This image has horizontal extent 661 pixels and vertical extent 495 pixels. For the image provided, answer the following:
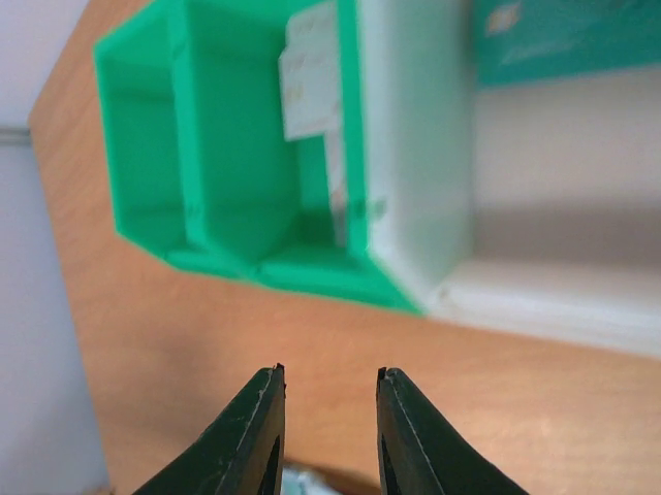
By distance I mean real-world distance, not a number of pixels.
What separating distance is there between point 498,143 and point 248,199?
0.464 feet

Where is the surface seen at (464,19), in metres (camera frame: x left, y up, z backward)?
(-0.063, 0.103, -0.184)

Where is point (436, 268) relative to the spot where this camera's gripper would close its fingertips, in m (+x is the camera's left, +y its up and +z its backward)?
(-0.046, 0.023, -0.079)

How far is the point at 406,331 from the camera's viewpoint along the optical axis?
244 millimetres

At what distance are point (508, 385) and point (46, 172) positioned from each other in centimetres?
74.2

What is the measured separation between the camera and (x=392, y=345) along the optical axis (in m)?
0.252

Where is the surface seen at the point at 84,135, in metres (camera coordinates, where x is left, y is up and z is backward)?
(0.324, 0.145, -0.536)

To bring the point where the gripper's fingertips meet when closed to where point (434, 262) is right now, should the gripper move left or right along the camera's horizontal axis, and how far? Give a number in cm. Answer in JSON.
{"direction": "right", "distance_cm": 4.5}

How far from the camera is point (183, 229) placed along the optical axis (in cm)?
34.5

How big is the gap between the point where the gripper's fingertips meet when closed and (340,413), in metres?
0.215

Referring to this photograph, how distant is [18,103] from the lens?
0.651 meters

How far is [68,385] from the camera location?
0.717 metres

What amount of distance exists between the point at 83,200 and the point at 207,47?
0.450 metres

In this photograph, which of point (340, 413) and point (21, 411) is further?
point (21, 411)

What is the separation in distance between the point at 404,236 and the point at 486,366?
107mm

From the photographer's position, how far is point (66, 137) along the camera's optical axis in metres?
0.581

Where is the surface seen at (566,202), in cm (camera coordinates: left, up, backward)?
(-10.5, 1.8, -17.8)

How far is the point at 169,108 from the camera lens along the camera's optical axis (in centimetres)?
33.0

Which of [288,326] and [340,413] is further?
[288,326]

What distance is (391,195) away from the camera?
14.6cm

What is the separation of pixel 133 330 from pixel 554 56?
1.726 feet

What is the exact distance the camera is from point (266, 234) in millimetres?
258

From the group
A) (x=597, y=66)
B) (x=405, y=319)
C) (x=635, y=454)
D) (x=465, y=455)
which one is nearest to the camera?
(x=465, y=455)

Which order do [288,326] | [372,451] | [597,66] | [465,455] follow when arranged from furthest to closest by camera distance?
1. [288,326]
2. [372,451]
3. [597,66]
4. [465,455]

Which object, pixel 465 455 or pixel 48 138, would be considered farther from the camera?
pixel 48 138

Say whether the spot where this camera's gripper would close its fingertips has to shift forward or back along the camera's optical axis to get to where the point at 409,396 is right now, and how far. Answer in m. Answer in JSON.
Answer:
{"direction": "back", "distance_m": 0.021}

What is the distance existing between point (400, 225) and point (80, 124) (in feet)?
1.804
